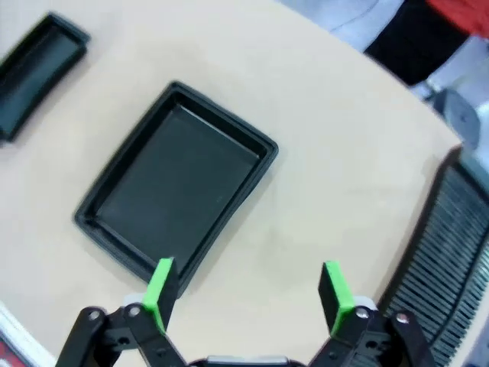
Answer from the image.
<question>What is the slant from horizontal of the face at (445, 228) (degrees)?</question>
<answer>2 degrees.</answer>
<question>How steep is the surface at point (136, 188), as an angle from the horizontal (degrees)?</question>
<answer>3 degrees.</answer>
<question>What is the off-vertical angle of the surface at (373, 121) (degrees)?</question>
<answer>90 degrees.</answer>
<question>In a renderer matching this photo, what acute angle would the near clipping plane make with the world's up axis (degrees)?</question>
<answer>79 degrees.</answer>
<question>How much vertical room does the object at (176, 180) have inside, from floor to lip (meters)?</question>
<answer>0.029 m.</answer>
